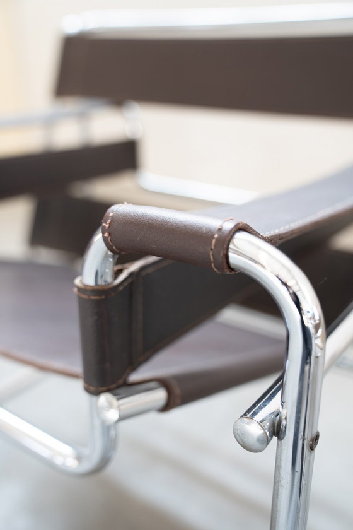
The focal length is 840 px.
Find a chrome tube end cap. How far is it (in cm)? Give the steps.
Position in the image: (250, 435)
Endpoints: (236, 420), (265, 448)
Size in pixels = √((265 − 236)² + (448 − 420)²) = 40 px
Real size ≈ 2.4 cm
Distance = focal length × real size ÷ size in pixels = 840 × 2.4 ÷ 40 = 50.4 cm
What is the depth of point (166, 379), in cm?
65.1
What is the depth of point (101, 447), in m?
0.636
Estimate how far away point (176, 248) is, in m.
0.515
